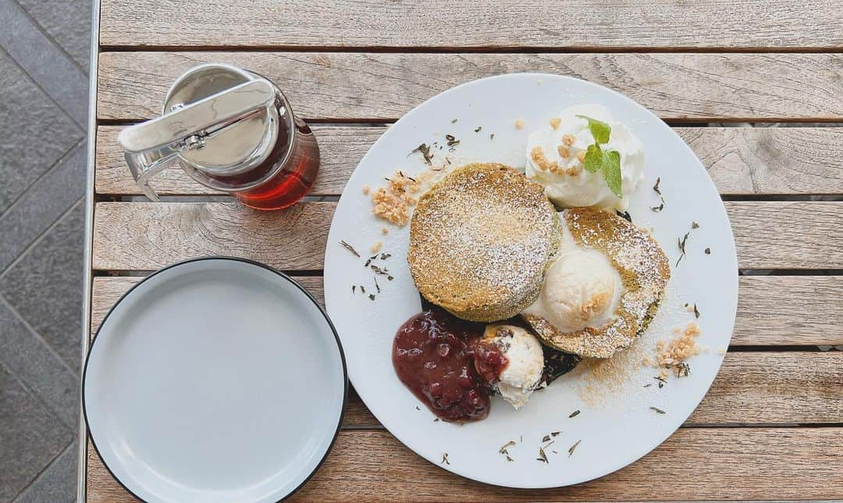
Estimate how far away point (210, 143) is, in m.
0.486
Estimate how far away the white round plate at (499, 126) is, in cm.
54.9
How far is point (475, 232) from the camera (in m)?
0.525
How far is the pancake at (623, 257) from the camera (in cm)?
52.9
